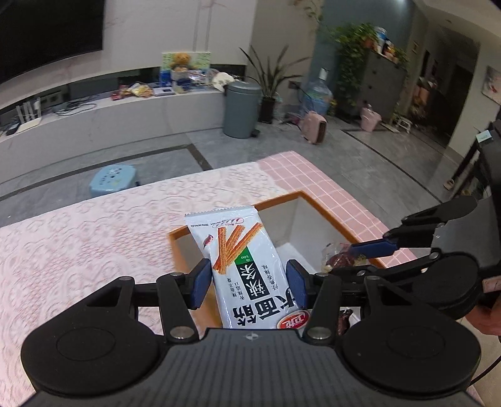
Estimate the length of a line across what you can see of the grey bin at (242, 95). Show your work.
Real size ≈ 22.9 cm
Edges: (225, 108), (258, 112)
Size in the image = sqrt((258 - 225)^2 + (112 - 108)^2) = 33 px
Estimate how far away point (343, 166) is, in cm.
155.4
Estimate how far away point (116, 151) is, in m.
1.359
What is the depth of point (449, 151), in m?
2.715
